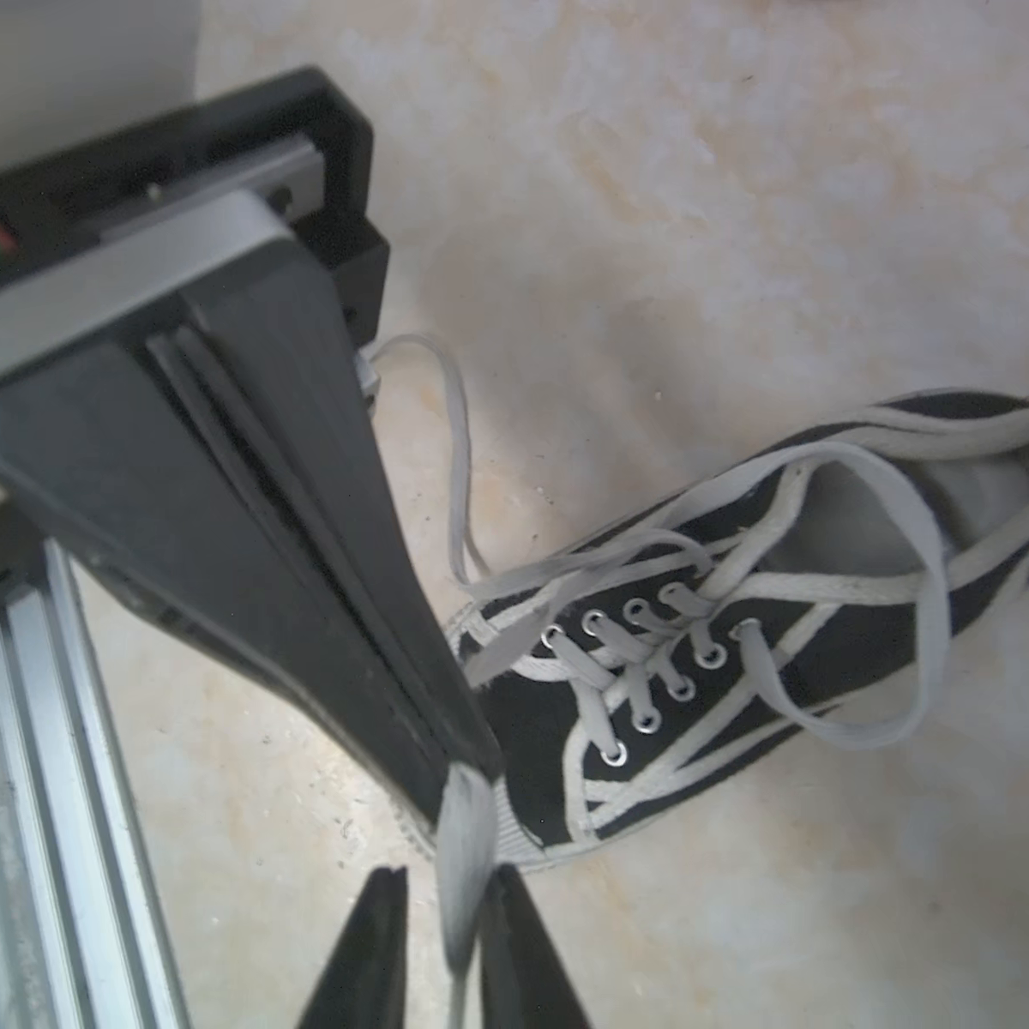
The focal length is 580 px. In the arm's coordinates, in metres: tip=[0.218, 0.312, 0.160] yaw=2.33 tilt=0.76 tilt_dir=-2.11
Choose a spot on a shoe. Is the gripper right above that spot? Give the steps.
Shoe: pixel (654, 655)
Spot straight below the gripper: (449, 875)
Offset right in the picture ≈ 0.043 m
Offset up in the picture ≈ 0.041 m
Picture right, in the arm's axes = (cos(yaw), sin(yaw)) = (cos(2.33), sin(2.33)) = (-0.688, 0.725)
Picture up, in the arm's axes = (-sin(yaw), cos(yaw)) = (-0.725, -0.688)
Move = offset right × picture right + offset up × picture up = 0.043 × (-0.688, 0.725) + 0.041 × (-0.725, -0.688) = (-0.059, 0.003) m
Target = tip + move = (0.218, 0.312) + (-0.059, 0.003) = (0.159, 0.315) m
Distance to move = √((-0.059)² + 0.003²) = 0.059 m
Lined up (within 0.02 m)? 0.059 ≥ 0.02, so no
